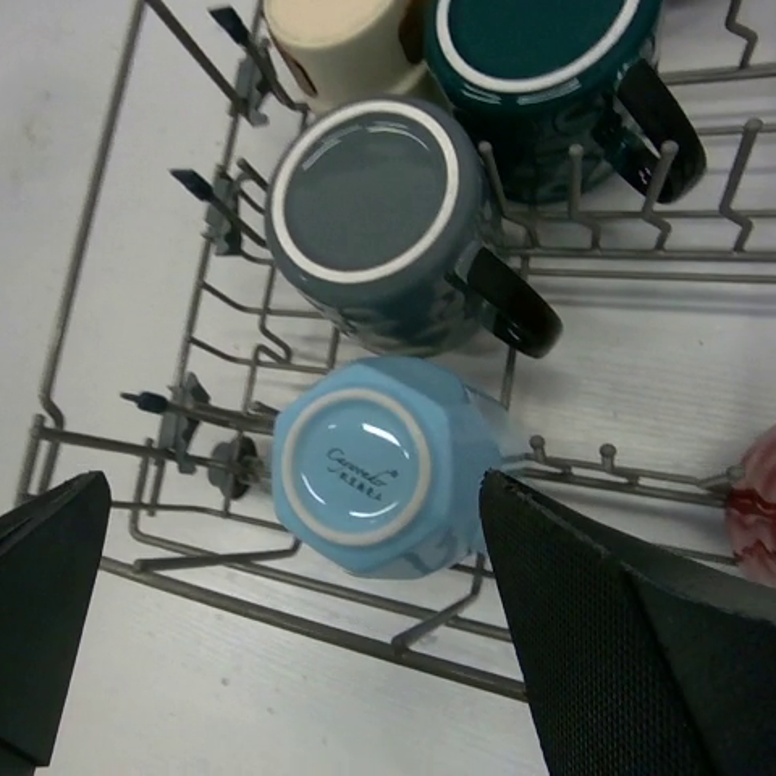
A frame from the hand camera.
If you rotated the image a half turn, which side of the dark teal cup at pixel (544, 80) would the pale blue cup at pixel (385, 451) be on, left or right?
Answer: right
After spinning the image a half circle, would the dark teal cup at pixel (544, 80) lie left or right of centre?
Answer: left
